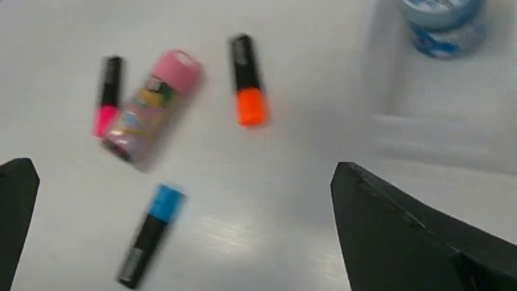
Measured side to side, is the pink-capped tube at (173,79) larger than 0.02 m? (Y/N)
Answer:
Y
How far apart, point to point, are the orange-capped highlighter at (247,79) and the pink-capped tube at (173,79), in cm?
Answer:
7.9 cm
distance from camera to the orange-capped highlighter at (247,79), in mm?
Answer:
527 mm
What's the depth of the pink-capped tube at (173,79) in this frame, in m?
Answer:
0.550 m
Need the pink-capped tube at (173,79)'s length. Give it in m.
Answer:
0.131 m
